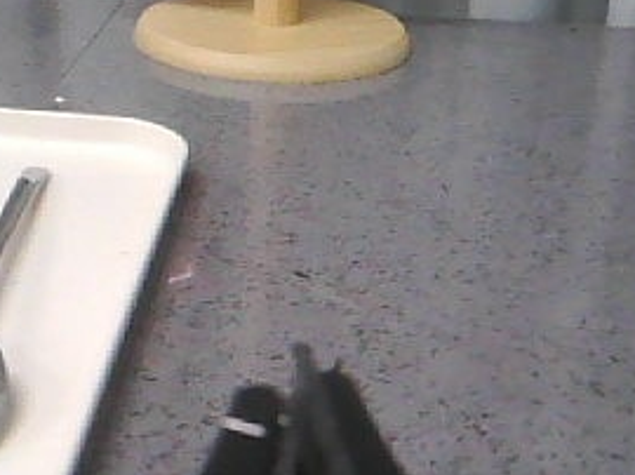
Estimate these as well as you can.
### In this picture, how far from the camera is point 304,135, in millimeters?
Somewhere near 501 mm.

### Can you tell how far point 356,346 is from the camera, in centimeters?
About 33.9 cm.

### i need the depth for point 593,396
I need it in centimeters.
The depth is 32.4 cm.

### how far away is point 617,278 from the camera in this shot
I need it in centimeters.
The camera is 39.0 cm from point 617,278.

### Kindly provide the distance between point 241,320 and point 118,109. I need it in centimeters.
Estimated: 19.7 cm.

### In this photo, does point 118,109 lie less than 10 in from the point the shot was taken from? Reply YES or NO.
NO.

